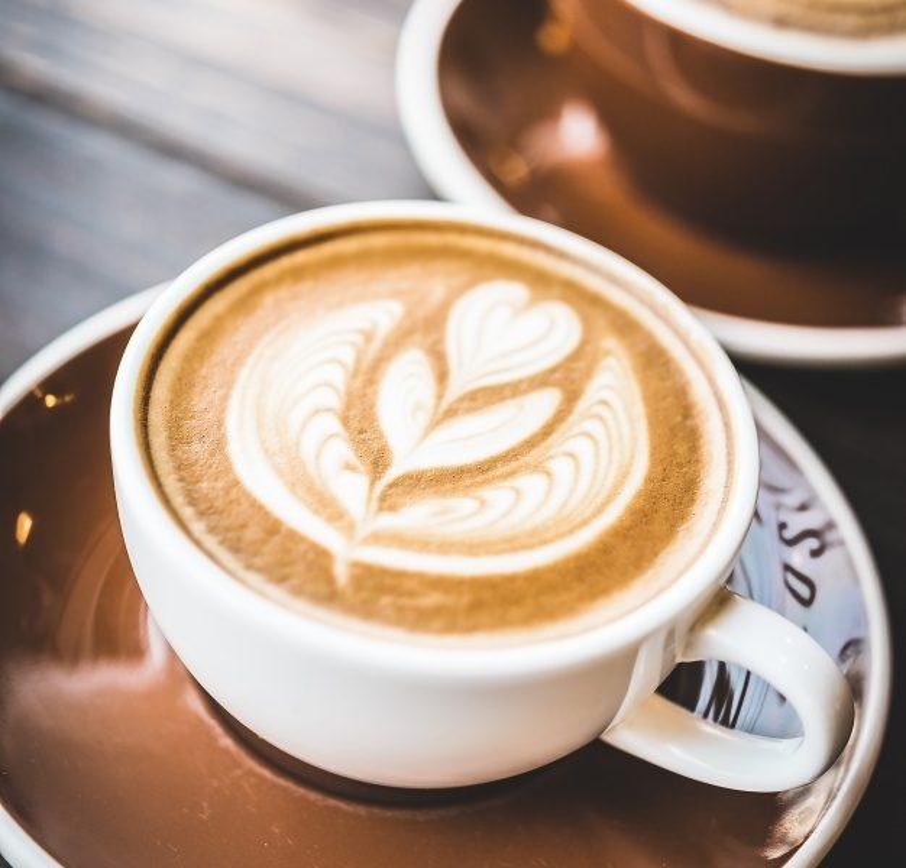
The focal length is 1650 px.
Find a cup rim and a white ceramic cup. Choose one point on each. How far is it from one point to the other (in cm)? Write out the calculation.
Cup rim: pixel (397, 644), depth: about 23.5 cm
White ceramic cup: pixel (475, 683), depth: about 23.3 cm
Offset across the image: about 1.2 cm
Depth offset = 23.5 - 23.3 = 0.2 cm
Total distance = sqrt(offset across the image^2 + depth offset^2) = sqrt(1.2^2 + 0.2^2) = 1.2 cm
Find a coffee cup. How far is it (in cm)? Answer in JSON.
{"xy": [452, 504], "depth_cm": 26.0}
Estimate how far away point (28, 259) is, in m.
0.335
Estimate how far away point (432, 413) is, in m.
0.275
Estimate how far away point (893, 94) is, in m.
0.320
